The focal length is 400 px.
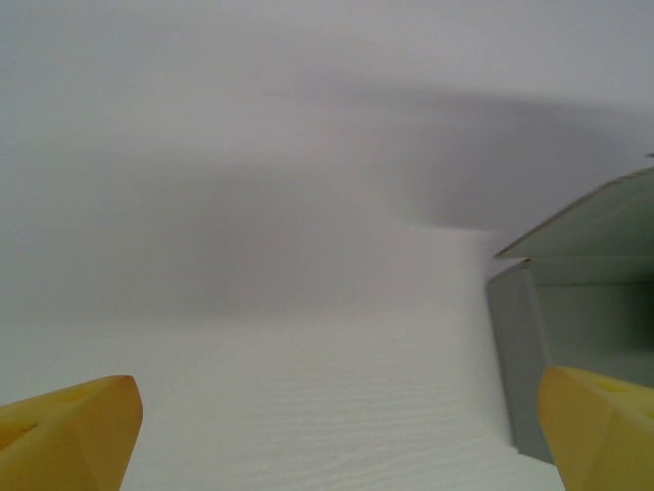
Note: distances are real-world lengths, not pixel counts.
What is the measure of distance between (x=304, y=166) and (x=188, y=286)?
105 mm

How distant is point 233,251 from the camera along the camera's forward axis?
23.5 cm

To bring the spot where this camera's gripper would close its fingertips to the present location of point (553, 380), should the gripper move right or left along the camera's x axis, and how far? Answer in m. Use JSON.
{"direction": "right", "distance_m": 0.048}

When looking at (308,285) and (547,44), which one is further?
(547,44)

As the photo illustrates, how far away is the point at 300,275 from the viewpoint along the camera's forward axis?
0.24 meters

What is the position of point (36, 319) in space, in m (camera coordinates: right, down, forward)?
(-0.147, 0.038, 0.203)

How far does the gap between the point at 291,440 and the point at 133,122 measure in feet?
0.68

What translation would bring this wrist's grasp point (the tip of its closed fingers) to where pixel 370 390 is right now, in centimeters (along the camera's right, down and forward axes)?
(2.4, 4.8, 13.5)

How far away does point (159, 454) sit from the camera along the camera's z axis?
197 millimetres

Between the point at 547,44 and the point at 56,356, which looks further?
the point at 547,44

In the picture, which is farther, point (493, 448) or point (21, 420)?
point (493, 448)

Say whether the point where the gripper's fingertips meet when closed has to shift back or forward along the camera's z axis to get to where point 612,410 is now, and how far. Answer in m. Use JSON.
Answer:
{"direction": "back", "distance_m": 0.024}

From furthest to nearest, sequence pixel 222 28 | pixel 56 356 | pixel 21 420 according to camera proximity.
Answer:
pixel 222 28 > pixel 56 356 > pixel 21 420

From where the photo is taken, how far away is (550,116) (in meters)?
0.33

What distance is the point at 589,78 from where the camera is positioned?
34.8 cm

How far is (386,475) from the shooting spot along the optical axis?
0.711ft

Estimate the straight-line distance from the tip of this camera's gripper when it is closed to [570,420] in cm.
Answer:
5.0

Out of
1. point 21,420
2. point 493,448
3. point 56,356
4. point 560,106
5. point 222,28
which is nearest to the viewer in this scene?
point 21,420

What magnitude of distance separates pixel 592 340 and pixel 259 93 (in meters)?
0.28

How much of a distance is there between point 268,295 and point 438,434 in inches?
4.99

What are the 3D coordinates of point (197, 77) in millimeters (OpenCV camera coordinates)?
(-84, -111, 264)

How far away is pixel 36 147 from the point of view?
22.8 centimetres

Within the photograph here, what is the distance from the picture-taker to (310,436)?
0.21m

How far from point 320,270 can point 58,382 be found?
147 millimetres

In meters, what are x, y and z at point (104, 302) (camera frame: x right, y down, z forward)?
(-0.117, 0.030, 0.212)

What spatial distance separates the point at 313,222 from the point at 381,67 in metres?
0.14

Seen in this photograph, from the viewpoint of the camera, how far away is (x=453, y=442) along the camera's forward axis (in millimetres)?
230
